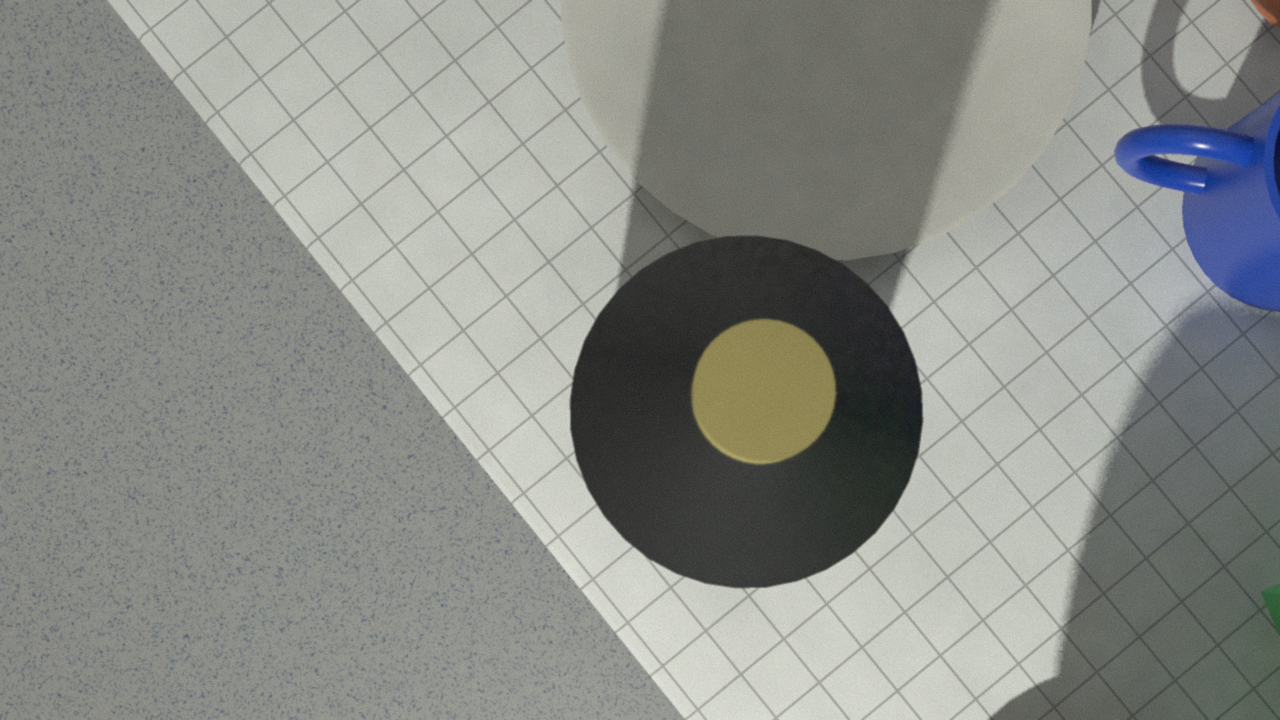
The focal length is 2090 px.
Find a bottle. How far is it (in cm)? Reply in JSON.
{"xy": [746, 411], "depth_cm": 44.1}
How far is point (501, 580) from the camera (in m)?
1.66
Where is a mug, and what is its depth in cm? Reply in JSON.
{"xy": [1222, 196], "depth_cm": 70.5}
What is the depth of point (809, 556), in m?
0.51
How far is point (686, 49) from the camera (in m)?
0.76
